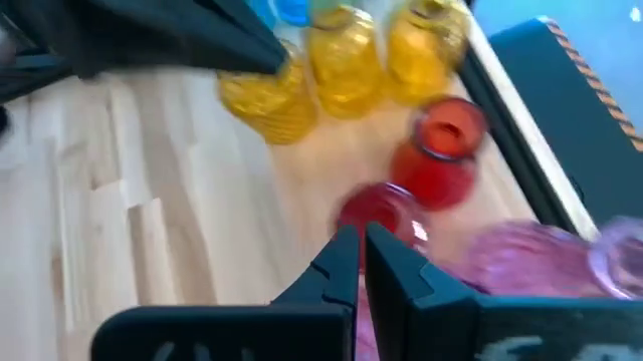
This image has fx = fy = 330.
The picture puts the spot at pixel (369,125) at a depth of 30.7 centimeters.
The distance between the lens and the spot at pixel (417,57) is 23.7 centimeters.
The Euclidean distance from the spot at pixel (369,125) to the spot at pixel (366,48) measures 8.3 centimeters.
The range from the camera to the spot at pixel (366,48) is 23.9 centimeters.
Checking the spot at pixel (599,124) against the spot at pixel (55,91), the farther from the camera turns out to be the spot at pixel (599,124).
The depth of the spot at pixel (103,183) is 39.3 centimeters.
